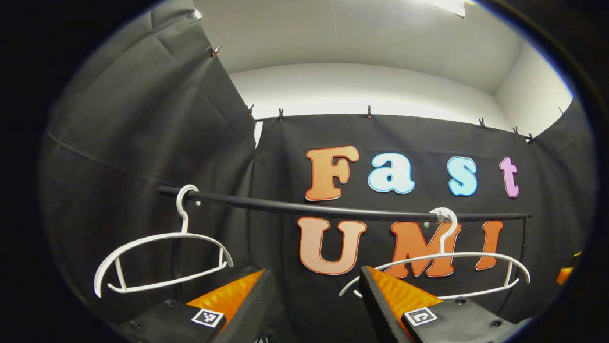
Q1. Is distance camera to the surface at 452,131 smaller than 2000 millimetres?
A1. yes

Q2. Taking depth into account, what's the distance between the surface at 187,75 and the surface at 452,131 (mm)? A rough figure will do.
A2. 1397 millimetres

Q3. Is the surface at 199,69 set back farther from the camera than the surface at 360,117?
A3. no

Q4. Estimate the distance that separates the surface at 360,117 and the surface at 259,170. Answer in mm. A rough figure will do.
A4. 745 millimetres

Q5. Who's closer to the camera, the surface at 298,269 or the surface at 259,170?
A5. the surface at 298,269

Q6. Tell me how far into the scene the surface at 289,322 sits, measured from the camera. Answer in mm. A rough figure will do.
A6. 698 millimetres

